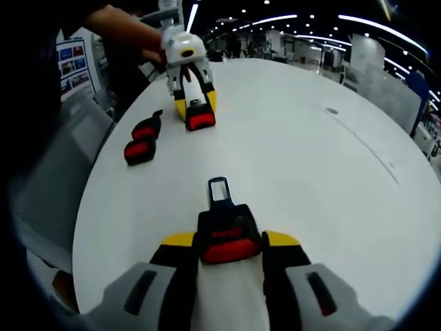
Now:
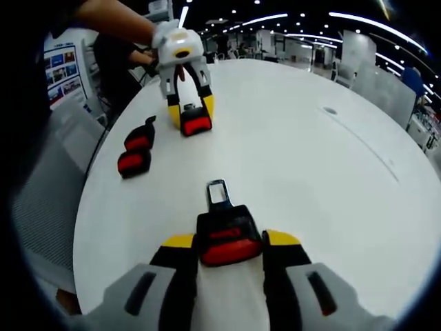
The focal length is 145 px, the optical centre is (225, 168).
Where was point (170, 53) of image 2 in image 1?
[177, 52]
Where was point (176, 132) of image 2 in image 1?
[181, 124]
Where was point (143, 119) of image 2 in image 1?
[151, 112]
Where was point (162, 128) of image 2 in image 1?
[168, 121]
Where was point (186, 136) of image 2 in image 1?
[190, 130]
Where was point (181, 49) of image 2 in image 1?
[186, 49]
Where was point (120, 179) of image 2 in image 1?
[125, 167]
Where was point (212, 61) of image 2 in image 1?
[220, 60]
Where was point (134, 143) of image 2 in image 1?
[140, 133]
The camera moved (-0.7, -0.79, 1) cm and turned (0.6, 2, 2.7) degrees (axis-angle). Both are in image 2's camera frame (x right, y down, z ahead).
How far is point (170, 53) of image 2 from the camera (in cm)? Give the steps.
In image 1: (177, 52)
Lens distortion: too large to triangulate
Estimated depth ~ 16.3 cm
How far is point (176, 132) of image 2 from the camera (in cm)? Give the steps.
In image 1: (181, 124)
Lens distortion: small
Without the rotation = (181, 124) rotated by (-0.6, -2, -2.7) degrees = (174, 127)
Disparity in y = 127 - 132 = -5 px, too small to triangulate
Estimated depth ~ 25.9 cm
